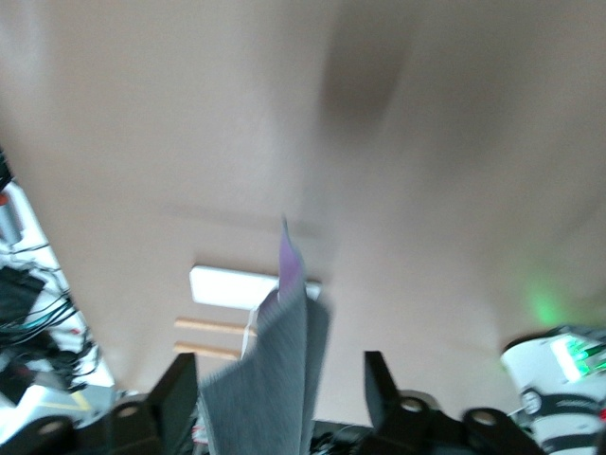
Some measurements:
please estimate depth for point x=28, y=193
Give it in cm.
~55.3 centimeters
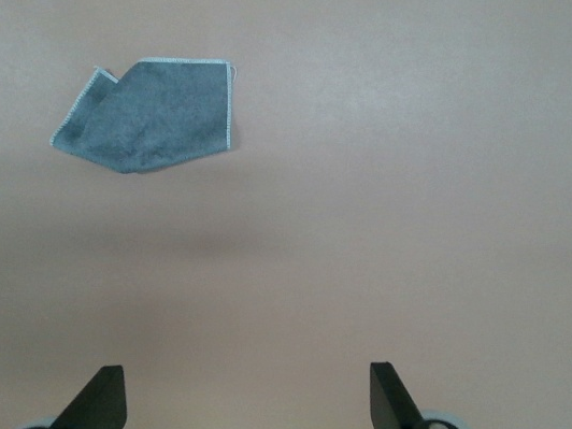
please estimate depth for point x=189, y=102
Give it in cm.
~54.8 centimeters
